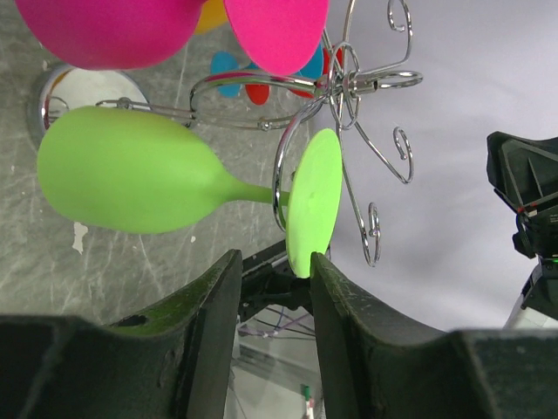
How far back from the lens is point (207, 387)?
Maybe 3.2in.
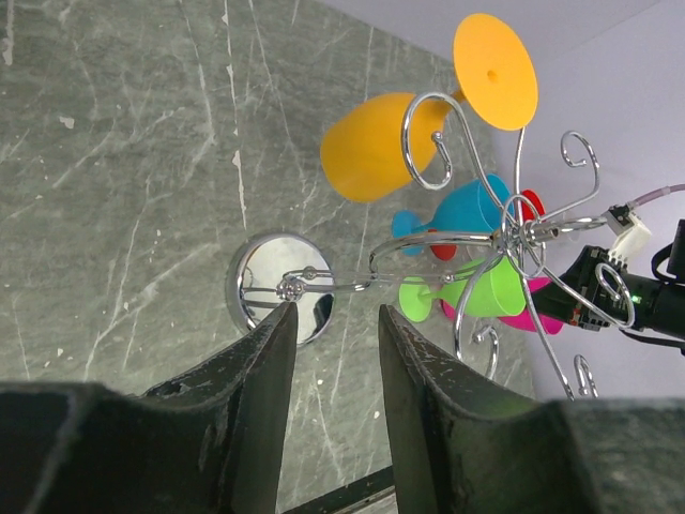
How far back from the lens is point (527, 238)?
Maybe 10.5in.
